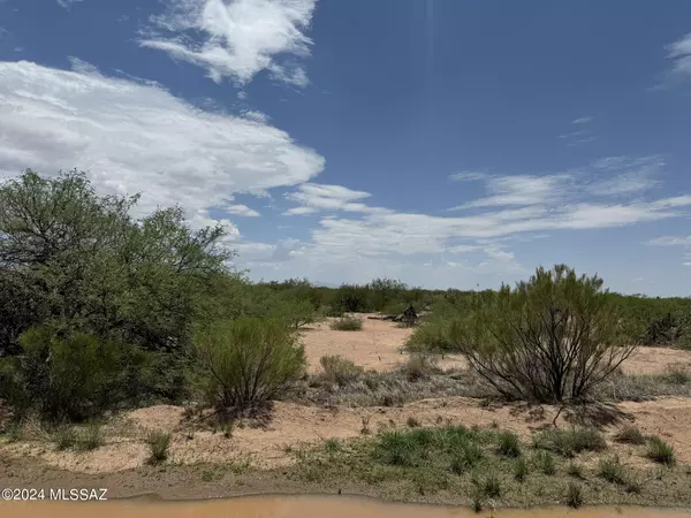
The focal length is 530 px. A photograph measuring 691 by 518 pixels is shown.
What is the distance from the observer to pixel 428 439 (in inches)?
334

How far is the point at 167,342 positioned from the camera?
12.0 metres

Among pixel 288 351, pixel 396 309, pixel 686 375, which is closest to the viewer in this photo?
pixel 288 351

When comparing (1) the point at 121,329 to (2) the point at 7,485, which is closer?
(2) the point at 7,485

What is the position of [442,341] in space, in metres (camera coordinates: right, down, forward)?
(3.56, 3.01, 19.34)

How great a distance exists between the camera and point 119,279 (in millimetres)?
10633

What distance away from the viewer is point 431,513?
6.45 m

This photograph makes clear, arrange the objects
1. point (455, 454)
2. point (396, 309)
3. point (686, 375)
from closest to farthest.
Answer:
point (455, 454) < point (686, 375) < point (396, 309)

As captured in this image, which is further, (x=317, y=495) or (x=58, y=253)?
(x=58, y=253)

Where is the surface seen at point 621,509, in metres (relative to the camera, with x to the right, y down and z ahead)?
(3.40, 3.09, 6.52)

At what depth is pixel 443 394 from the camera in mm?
11938

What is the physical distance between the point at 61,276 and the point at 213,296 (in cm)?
403

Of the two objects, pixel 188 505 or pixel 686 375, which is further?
pixel 686 375

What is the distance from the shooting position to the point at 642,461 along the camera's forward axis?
26.1 feet

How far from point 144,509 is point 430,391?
715 centimetres

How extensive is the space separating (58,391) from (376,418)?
573cm

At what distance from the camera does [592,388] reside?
11.9 meters

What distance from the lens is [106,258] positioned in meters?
11.0

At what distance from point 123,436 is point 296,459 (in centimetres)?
291

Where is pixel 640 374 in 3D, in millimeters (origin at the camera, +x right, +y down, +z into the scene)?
(8248, 3232, 14766)

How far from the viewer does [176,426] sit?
920 cm

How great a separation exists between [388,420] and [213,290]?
622 centimetres

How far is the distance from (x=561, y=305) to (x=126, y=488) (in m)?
8.73
